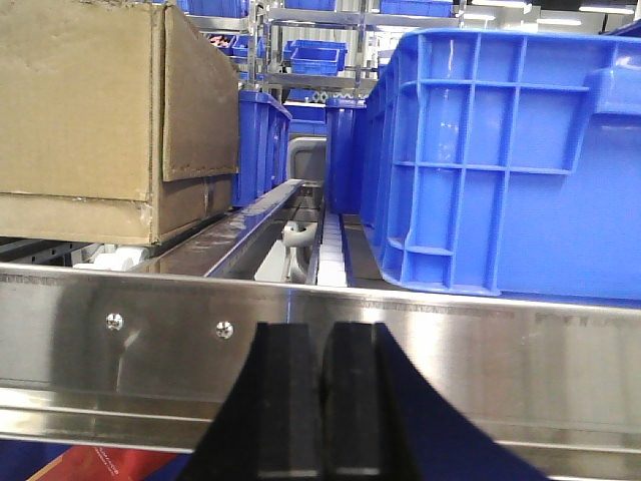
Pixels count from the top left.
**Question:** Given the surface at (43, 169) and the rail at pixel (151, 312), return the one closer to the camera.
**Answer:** The rail at pixel (151, 312).

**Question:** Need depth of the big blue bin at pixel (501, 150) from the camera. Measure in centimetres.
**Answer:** ~29.8 cm.

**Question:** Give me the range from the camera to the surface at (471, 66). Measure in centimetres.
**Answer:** ~29.4 cm.

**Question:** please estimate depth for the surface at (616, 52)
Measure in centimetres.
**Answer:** ~27.5 cm.

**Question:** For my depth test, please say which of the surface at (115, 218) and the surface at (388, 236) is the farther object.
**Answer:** The surface at (115, 218).

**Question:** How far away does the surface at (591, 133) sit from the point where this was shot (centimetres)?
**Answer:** ~29.3 cm.

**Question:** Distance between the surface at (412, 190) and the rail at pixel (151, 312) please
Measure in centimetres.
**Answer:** ~17.0 cm.

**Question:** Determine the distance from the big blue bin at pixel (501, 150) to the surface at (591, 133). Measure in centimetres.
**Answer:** ~5.2 cm.

